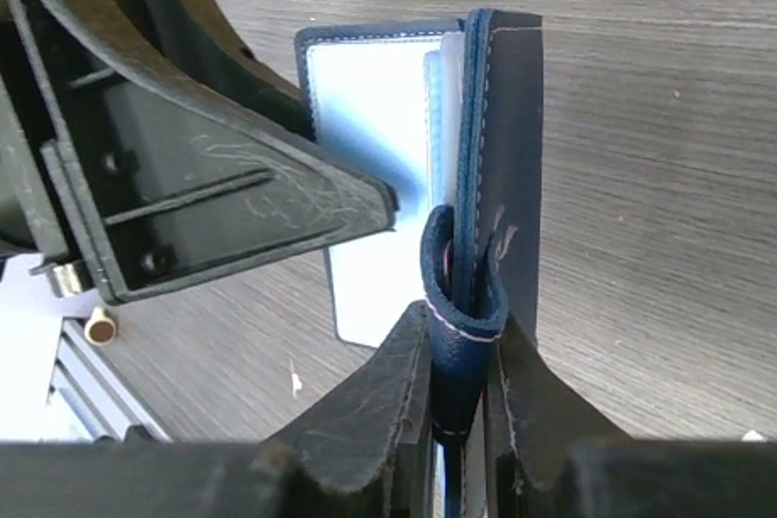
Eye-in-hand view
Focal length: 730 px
What lateral offset separates the card holder at (420, 88) from the gripper's fingertips in metres? No need to be exact.
=> Left 0.01 m
would 0.1 m of forward travel leave the gripper short of the card holder at (420, 88)
A) No
B) Yes
=> A
